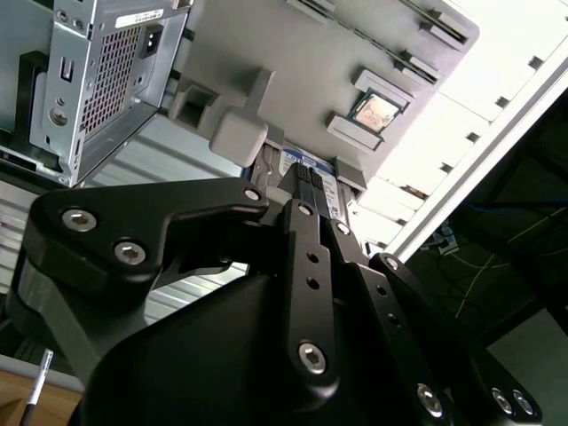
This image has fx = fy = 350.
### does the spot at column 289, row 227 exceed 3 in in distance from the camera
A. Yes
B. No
A

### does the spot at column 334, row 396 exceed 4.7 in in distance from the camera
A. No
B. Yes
A

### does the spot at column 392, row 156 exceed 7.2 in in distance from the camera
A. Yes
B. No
A

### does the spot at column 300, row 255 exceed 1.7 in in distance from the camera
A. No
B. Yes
B

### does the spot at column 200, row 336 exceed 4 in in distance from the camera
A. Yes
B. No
B

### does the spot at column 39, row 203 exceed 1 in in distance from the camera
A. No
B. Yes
B

